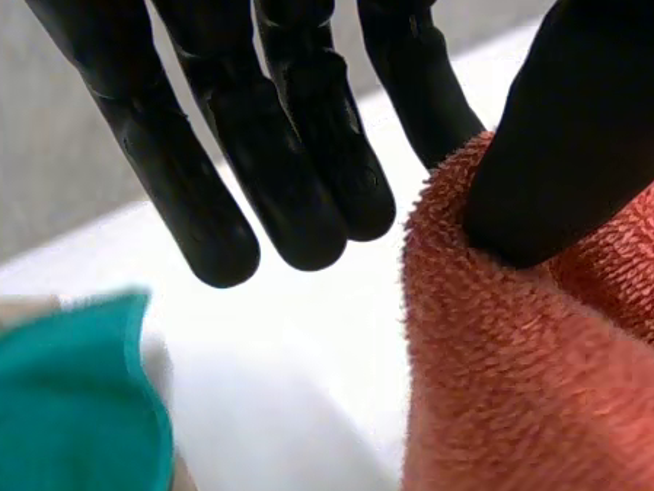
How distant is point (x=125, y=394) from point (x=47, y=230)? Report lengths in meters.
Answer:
0.522 meters
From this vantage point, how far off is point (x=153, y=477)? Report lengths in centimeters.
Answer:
29.6 centimeters
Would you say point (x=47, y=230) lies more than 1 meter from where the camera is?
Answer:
No
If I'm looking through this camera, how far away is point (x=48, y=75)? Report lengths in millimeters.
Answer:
693 millimeters
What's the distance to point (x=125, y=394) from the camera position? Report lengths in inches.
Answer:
12.8 inches
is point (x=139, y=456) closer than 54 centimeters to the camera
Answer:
Yes
